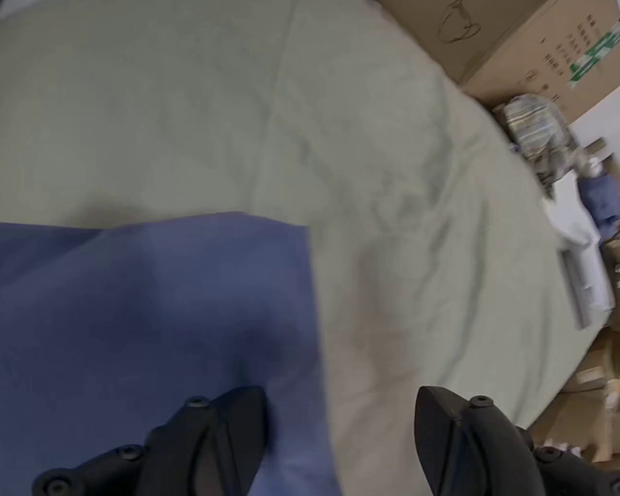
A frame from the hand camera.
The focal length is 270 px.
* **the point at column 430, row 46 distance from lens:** 53.3 centimeters
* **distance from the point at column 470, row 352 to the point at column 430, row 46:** 71.8 centimeters
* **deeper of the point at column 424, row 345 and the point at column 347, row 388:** the point at column 424, row 345
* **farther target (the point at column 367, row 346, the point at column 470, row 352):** the point at column 470, row 352
